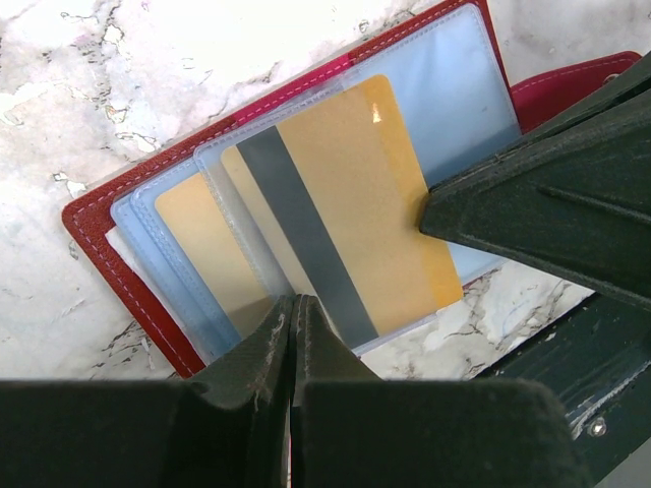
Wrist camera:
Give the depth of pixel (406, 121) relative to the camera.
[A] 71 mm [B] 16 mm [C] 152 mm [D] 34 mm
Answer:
C
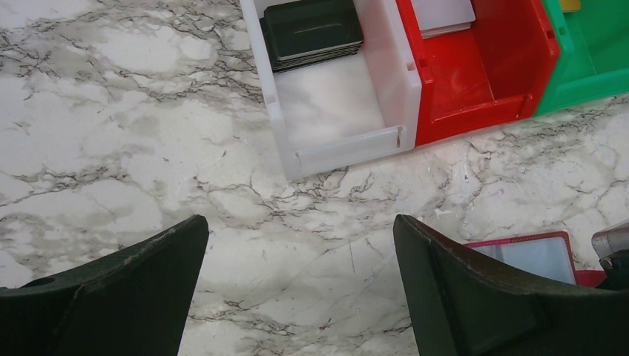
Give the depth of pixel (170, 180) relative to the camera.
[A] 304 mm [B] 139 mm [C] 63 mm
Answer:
A
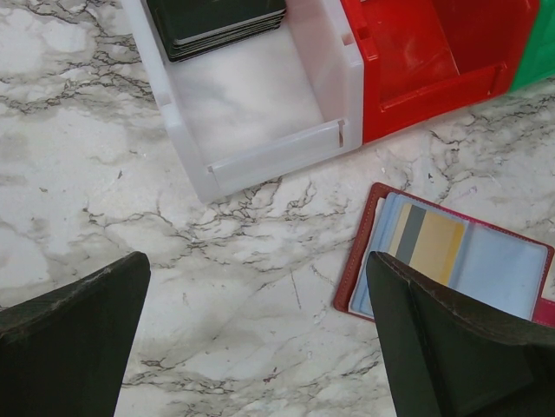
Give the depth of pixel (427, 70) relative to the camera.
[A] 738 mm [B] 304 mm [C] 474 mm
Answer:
B
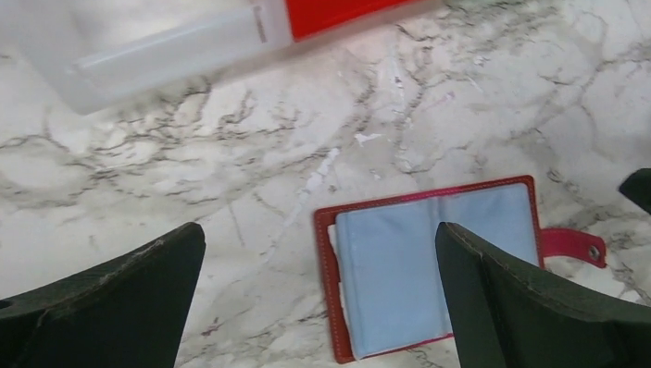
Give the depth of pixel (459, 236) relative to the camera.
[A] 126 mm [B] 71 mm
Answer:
A
